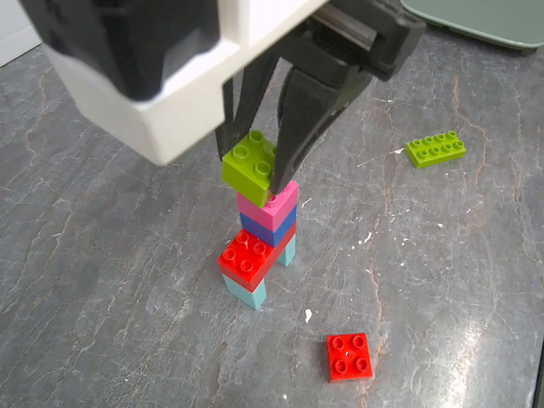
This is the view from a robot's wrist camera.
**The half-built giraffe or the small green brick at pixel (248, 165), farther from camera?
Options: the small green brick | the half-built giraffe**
the half-built giraffe

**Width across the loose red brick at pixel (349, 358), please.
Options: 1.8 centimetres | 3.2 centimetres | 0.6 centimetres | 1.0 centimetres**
3.2 centimetres

